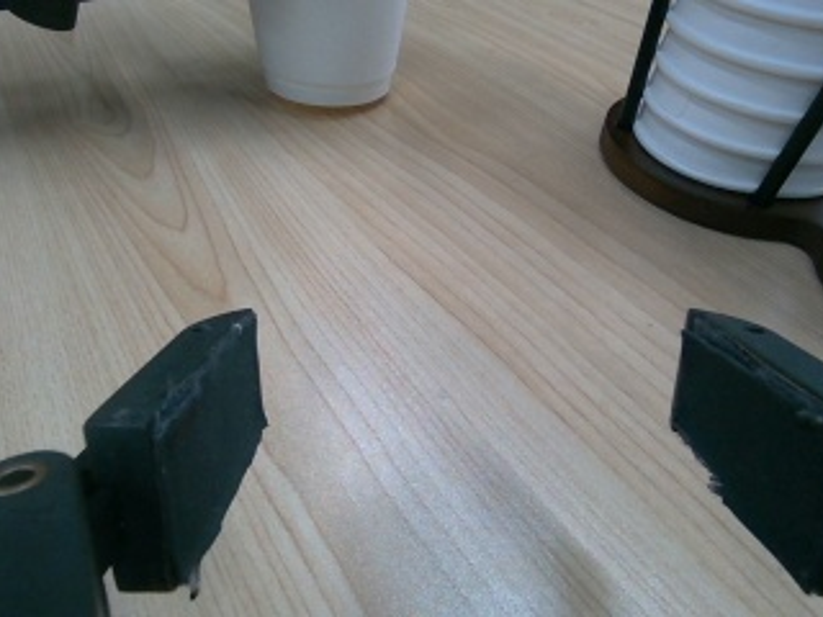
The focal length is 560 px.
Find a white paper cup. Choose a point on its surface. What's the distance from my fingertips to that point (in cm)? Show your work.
Where the fingertips would meet: pixel (462, 340), depth ≈ 11.2 cm
White paper cup: pixel (325, 39), depth ≈ 23.8 cm
Ahead = object depth - fingertip depth = 23.8 - 11.2 = 12.6 cm
Right of the fingertips ≈ -4.8 cm
Down from the fingertips ≈ -12.1 cm
Distance = √(ahead² + right² + down²) = √(12.6² + (-4.8)² + (-12.1)²) = 18.1 cm
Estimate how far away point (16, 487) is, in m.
0.058
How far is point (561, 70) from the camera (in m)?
0.311
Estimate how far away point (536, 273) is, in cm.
18.8
